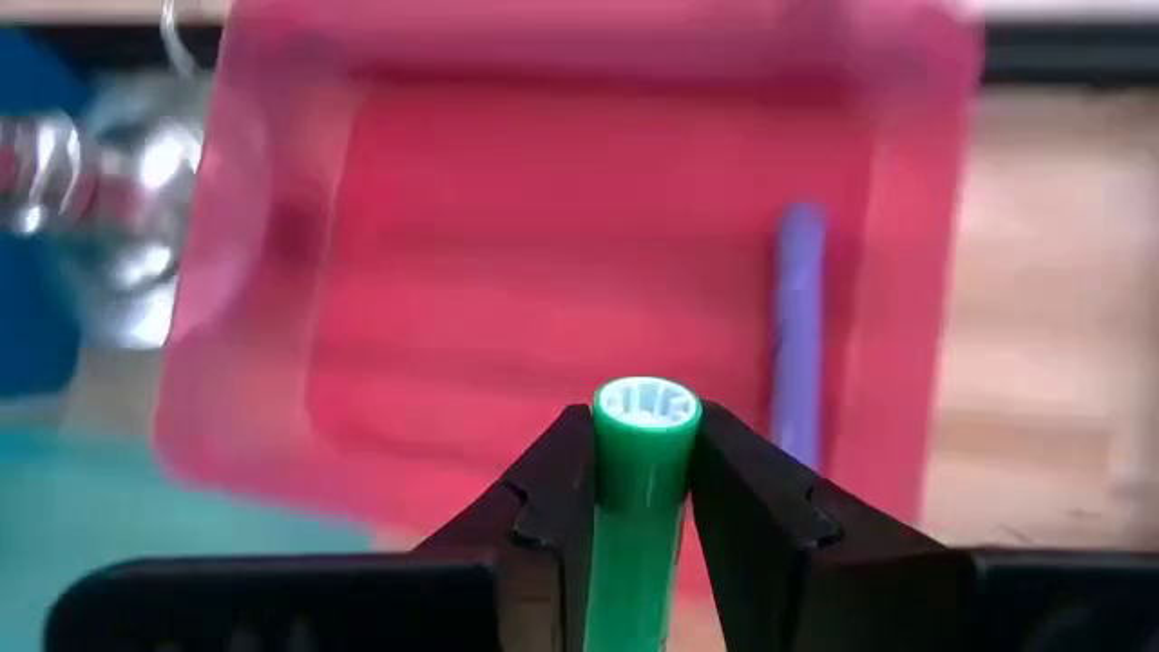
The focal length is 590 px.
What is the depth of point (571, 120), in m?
0.252
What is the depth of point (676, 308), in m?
0.241
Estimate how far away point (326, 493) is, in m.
0.266
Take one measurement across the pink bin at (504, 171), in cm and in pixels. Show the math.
Real span ≈ 28.6 cm
Opposite edges: (183, 268), (946, 268)
Span in the image = 946 - 183 = 763 px
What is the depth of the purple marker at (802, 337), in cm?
21.0
